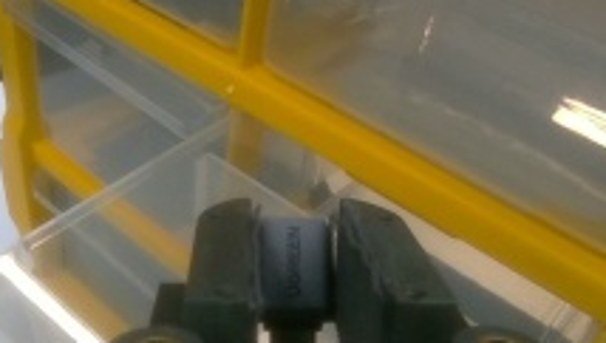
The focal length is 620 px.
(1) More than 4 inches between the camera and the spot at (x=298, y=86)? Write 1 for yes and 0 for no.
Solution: 1
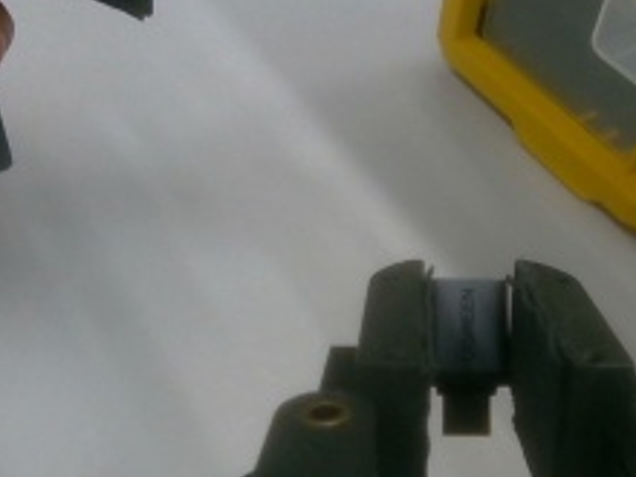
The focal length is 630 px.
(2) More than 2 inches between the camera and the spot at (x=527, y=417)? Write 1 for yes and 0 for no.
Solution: 1
